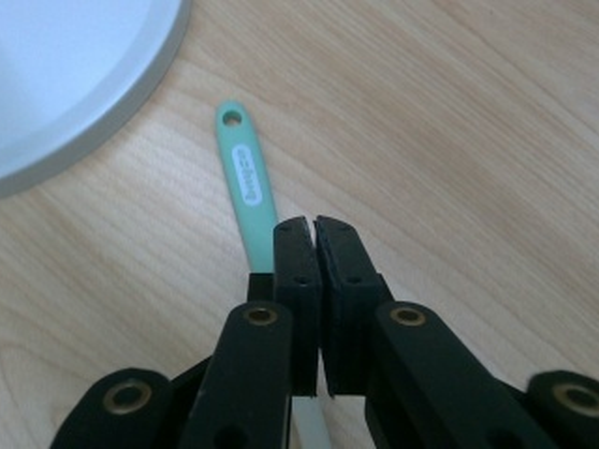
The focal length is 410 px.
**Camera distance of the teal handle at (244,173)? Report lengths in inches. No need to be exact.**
~6 inches

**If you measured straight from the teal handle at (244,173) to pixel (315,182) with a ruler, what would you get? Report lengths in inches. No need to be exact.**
~1 inch

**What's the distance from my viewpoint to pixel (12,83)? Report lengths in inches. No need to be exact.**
~6 inches

